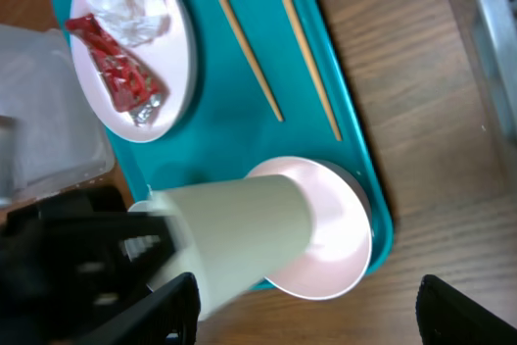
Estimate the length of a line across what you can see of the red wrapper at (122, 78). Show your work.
Actual span: about 12.9 cm
Endpoints: (74, 18), (150, 113)
Span in the image = sqrt((150 - 74)^2 + (113 - 18)^2) = 122 px
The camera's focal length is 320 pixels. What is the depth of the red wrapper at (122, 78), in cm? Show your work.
Distance from the camera = focal length * actual span / span in the image = 320 * 12.9 / 122 = 33.8 cm
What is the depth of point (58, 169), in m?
0.358
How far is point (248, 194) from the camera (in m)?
0.212
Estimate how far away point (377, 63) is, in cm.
23.9
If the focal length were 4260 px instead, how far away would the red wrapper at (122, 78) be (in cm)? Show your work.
Distance from the camera = focal length * actual span / span in the image = 4260 * 12.9 / 122 = 450.4 cm
